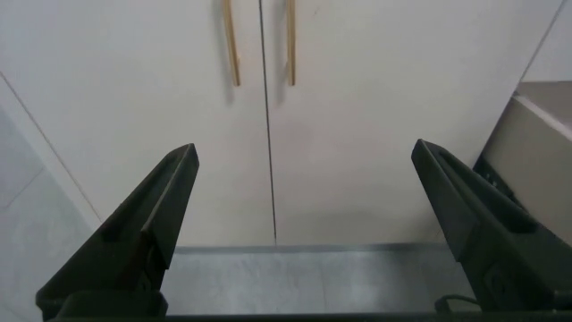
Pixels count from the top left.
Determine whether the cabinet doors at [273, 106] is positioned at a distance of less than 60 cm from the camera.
Yes.
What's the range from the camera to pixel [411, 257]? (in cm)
The depth is 75.2 cm.
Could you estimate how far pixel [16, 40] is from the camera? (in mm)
Roughly 357 mm from the viewpoint.
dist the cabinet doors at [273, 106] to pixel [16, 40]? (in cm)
It comes to 33.0 cm.
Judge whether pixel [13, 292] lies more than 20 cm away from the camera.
Yes.
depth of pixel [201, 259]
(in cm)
The camera is 75.5 cm from pixel [201, 259].
